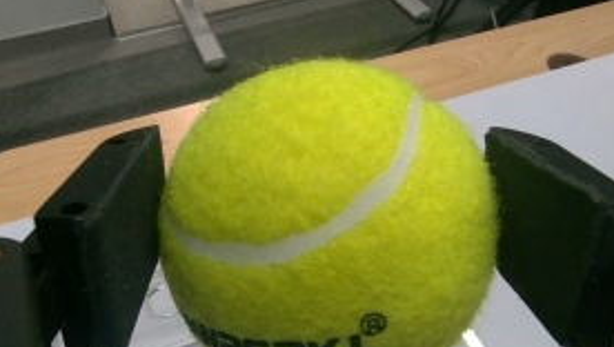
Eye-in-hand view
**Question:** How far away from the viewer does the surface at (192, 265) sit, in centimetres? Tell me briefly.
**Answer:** Looks like 7.2 cm.

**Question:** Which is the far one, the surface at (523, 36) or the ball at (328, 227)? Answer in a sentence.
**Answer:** The surface at (523, 36) is farther.

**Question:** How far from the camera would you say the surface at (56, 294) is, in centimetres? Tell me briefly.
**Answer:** About 7.4 cm from the camera.

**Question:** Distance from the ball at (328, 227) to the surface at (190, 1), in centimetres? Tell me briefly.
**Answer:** Roughly 187.5 cm.

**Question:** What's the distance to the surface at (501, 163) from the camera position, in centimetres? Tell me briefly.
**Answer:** Roughly 9.5 cm.

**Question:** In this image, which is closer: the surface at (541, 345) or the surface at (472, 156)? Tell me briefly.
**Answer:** The surface at (472, 156), by the look of it.

